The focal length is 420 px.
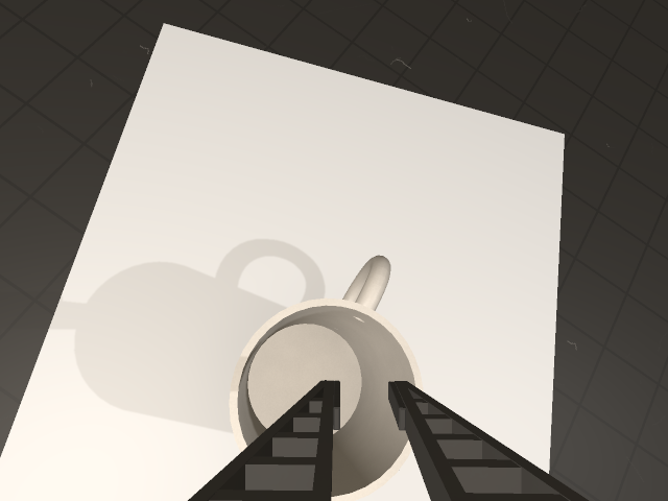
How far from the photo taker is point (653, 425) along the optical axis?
0.954 ft

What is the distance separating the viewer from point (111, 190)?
270mm

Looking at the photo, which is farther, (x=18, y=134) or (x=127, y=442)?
(x=18, y=134)

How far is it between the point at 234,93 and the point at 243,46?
0.041 metres

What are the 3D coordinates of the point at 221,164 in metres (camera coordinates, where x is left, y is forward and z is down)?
(0.077, 0.287, -0.059)

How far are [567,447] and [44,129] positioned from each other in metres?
0.404

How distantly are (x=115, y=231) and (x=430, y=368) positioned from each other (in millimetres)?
222

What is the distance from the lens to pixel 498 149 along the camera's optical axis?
32.6 centimetres

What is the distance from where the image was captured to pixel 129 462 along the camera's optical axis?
235 mm

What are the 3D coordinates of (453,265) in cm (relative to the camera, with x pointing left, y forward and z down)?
(-8.5, 29.6, 1.1)

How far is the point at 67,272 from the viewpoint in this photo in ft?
0.836

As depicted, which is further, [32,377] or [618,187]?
[618,187]

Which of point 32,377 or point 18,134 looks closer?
point 32,377

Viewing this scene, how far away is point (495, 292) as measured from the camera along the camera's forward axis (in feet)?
0.970

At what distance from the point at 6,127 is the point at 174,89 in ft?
0.355

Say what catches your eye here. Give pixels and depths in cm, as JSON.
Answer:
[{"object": "mug", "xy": [336, 358], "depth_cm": 26.3}]

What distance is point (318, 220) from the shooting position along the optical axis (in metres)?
0.288

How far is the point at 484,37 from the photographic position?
35.2 centimetres
